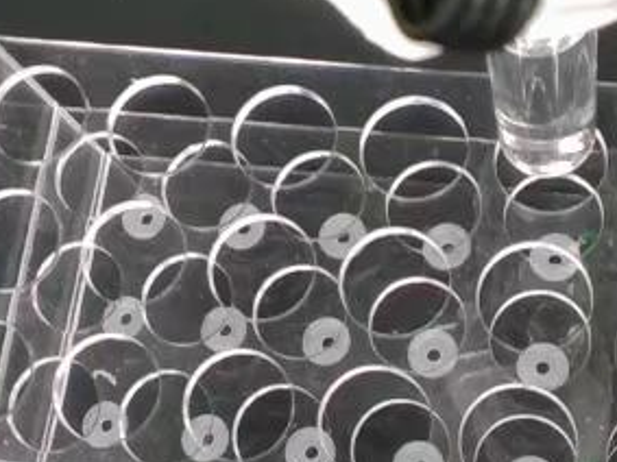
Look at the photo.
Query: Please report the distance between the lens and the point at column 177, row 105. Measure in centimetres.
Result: 28.7 centimetres
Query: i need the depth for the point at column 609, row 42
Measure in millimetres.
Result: 303 millimetres
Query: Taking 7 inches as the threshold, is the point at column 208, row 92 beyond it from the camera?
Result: yes
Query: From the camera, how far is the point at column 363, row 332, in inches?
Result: 11.5 inches
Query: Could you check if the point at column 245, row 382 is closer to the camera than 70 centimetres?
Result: yes
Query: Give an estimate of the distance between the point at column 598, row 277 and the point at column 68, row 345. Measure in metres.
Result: 0.117 metres
